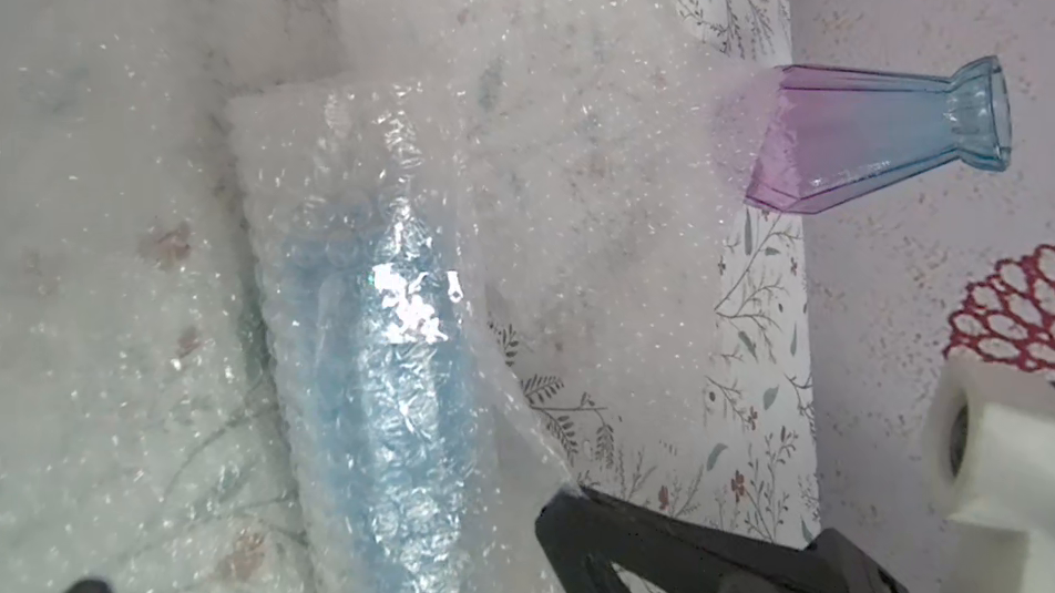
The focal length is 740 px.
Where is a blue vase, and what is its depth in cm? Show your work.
Position in the image: (867, 129)
Endpoints: (874, 71), (880, 188)
Size in the image = √((880 - 874)² + (188 - 71)²) = 117 px
Real size ≈ 6.5 cm
Distance from the camera = focal length × real size / size in the image = 740 × 6.5 / 117 = 41.1 cm
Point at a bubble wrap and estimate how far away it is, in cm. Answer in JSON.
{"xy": [430, 470], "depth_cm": 21.9}
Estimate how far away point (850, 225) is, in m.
0.636
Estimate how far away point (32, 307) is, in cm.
19.3
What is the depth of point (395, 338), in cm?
21.4
